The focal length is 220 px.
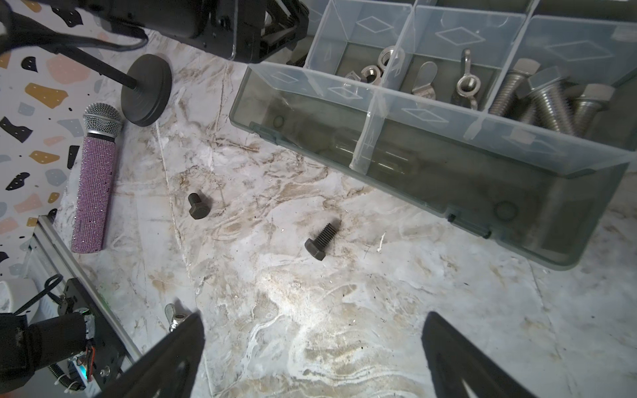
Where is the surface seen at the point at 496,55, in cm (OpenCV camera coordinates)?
(14.2, -10.3, 17.2)

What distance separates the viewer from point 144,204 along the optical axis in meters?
0.36

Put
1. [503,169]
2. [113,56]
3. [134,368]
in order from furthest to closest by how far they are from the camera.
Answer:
[113,56] > [503,169] > [134,368]

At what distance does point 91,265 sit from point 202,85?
37.0cm

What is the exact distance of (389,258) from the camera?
211 millimetres

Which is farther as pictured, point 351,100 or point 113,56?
point 113,56

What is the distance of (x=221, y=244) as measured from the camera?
11.51 inches

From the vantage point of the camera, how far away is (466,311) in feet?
0.60

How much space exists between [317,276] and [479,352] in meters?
0.18

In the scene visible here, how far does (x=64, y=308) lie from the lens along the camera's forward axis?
393 millimetres

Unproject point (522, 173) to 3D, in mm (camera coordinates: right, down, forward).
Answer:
(167, -18, 177)

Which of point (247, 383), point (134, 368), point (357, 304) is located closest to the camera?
point (134, 368)

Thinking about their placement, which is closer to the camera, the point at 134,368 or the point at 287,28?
the point at 134,368

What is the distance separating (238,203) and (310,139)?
4.79 inches

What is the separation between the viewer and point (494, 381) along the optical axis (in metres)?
0.06

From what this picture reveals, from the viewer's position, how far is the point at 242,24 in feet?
0.42

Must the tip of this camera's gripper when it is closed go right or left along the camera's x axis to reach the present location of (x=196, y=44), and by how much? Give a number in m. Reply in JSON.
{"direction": "left", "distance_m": 0.080}

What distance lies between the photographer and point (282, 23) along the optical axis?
0.20m

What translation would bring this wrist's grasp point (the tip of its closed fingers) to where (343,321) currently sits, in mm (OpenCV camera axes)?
(30, 65, 127)

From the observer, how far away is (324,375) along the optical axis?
0.736 ft

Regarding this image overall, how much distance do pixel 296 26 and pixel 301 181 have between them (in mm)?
136

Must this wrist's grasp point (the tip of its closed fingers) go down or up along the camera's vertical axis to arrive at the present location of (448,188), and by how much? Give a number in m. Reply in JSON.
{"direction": "up", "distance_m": 0.058}

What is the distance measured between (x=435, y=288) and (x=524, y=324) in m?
0.06

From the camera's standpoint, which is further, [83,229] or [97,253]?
[97,253]

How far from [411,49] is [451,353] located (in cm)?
22.0

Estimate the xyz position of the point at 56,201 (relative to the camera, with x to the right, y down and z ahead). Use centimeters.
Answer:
(-60.0, 0.8, 52.0)

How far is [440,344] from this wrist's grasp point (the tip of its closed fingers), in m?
0.05
